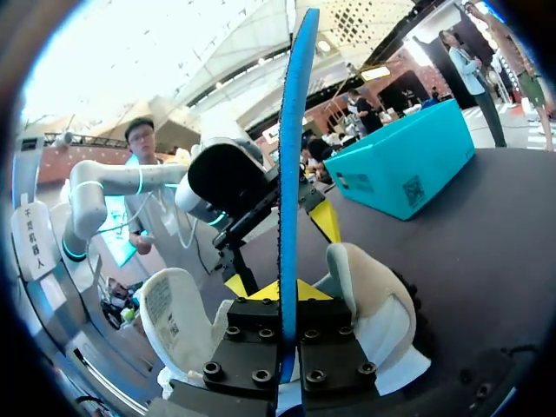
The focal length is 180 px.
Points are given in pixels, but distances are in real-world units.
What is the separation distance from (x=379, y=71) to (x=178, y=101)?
21.186 ft

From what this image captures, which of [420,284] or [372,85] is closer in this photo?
[420,284]

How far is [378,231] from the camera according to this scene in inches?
11.99

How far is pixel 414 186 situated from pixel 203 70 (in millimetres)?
5872

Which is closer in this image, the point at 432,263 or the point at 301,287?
the point at 301,287

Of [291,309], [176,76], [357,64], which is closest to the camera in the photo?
[291,309]

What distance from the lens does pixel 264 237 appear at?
78.4 centimetres

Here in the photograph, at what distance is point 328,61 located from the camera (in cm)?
488.2

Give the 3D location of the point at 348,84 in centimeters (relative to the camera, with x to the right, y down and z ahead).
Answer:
(235.1, -518.4, 574.5)

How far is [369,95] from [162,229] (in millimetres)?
7089

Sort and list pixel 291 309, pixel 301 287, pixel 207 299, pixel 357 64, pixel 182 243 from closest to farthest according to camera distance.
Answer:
pixel 291 309, pixel 301 287, pixel 207 299, pixel 182 243, pixel 357 64

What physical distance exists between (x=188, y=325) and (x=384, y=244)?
0.908 ft

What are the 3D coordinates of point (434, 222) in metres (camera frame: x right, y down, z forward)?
(0.218, 0.014, 0.213)

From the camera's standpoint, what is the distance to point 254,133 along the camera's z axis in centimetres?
689.9

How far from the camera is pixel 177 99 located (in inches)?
152.88

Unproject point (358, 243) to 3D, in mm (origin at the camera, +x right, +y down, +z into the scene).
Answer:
(124, 54, 314)

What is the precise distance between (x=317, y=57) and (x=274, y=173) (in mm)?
7145

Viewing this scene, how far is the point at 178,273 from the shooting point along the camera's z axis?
0.11 meters

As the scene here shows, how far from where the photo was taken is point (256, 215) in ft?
0.67

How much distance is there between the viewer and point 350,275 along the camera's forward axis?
0.279 ft

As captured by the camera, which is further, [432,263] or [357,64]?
[357,64]

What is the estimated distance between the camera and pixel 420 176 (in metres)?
0.25

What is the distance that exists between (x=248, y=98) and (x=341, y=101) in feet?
12.01
